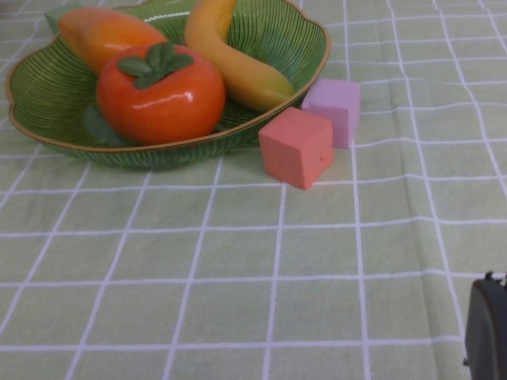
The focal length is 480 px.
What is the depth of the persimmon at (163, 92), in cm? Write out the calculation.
Actual size ≈ 8.4 cm
Endpoints: (97, 102), (222, 84)
Size in the image = sqrt((222 - 97)^2 + (102 - 84)^2) = 126 px
Depth = focal length * actual size / size in the image = 480 * 8.4 / 126 = 32.0 cm
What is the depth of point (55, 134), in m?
0.345
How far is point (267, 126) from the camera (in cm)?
30.9
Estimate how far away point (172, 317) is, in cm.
25.2
